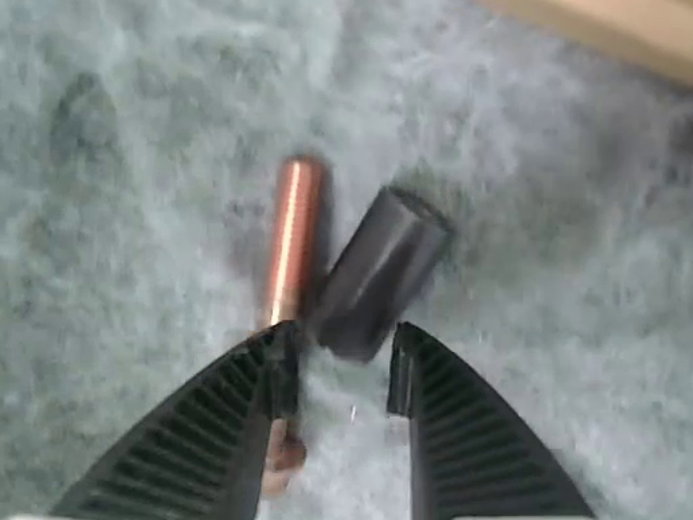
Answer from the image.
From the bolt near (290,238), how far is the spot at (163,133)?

1.5 inches

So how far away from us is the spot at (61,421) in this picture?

6.1 inches

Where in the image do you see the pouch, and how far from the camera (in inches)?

Not in the image

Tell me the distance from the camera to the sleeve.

4.9 inches

